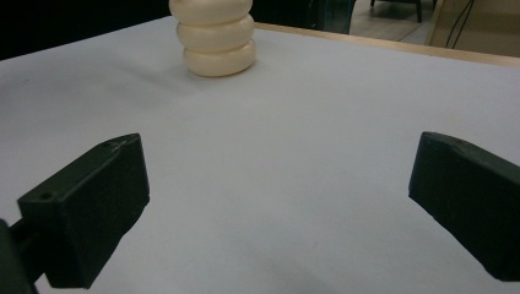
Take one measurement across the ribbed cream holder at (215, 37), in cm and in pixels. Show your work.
True size ~ 9.3 cm
Edge pixels: (178, 38), (252, 38)
Size in pixels = 252 - 178 = 74 px
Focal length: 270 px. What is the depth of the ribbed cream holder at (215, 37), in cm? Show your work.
Distance = focal length * true size / size in pixels = 270 * 9.3 / 74 = 33.9 cm
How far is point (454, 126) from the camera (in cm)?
22.7
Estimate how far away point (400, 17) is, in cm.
301.2
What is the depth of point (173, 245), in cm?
16.1
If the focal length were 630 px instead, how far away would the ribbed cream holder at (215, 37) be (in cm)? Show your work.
Distance = focal length * true size / size in pixels = 630 * 9.3 / 74 = 79.2 cm
